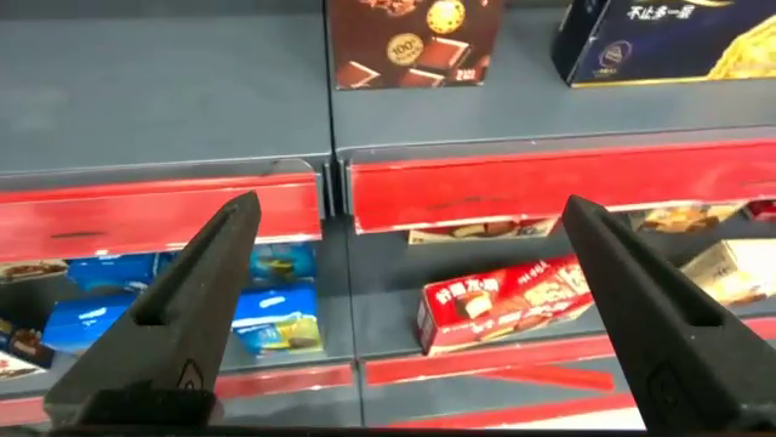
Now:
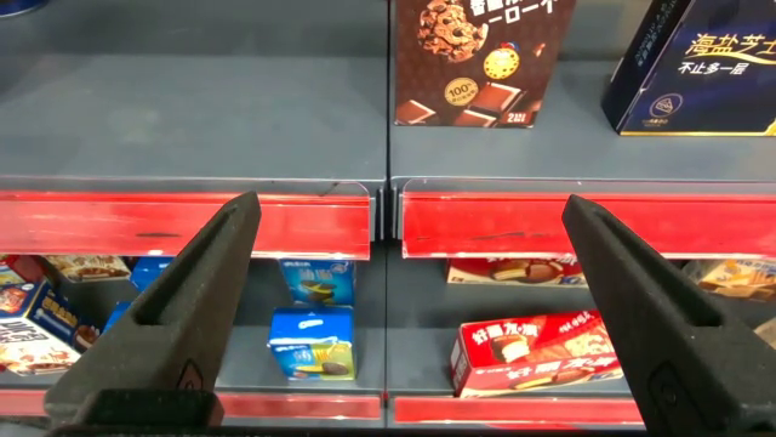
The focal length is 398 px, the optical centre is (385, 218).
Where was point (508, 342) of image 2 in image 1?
[471, 299]
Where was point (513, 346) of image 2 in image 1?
[476, 302]
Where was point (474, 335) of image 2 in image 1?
[438, 295]
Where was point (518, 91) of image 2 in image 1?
[466, 46]
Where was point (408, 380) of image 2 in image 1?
[376, 344]
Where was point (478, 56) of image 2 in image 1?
[420, 8]
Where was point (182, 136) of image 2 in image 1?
[91, 118]
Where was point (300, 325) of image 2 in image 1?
[261, 305]
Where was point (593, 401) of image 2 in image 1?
[552, 342]
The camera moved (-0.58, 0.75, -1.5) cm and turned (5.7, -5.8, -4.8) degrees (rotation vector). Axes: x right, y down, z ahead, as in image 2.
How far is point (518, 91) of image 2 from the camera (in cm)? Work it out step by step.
Same point in image 1: (466, 46)
Lens distortion: small
With the camera's turn undone = (466, 46) rotated by (-5.7, 5.8, 4.8) degrees = (518, 96)
Disparity in y = 96 - 91 = 5 px, too small to triangulate
Estimated depth: about 24.4 cm
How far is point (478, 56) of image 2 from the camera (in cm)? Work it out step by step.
Same point in image 1: (420, 8)
Lens distortion: small
With the camera's turn undone = (420, 8) rotated by (-5.7, 5.8, 4.8) degrees = (474, 59)
Disparity in x = 474 - 478 = -4 px, too small to triangulate
Estimated depth: about 22.7 cm
